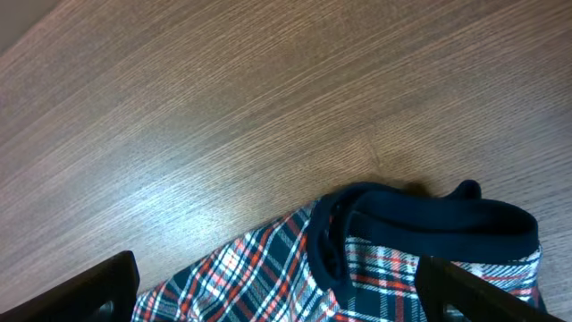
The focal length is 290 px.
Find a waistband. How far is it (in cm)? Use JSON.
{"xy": [420, 215], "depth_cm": 20.0}
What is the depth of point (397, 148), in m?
0.242
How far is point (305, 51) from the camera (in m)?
0.257
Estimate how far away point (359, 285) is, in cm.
23.3
